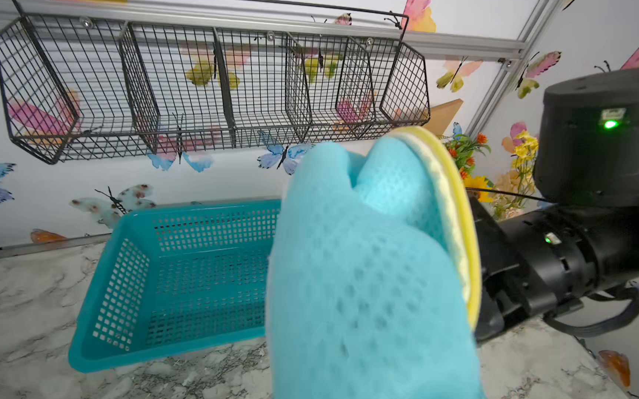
Measured from the camera, the farther of the point at [578, 27] and the point at [256, 387] is the point at [578, 27].
The z-distance from the camera to the point at [197, 125] is forty-eight centimetres.
From the look of it, the point at [26, 261] is forty-eight centimetres from the camera.
Along the camera's viewing axis, the point at [529, 259] is thirteen centimetres out.
In this image, the depth of the point at [92, 74] is roughly thirty-seven centimetres.
The estimated depth of the point at [219, 352] from the camera is forty-two centimetres.
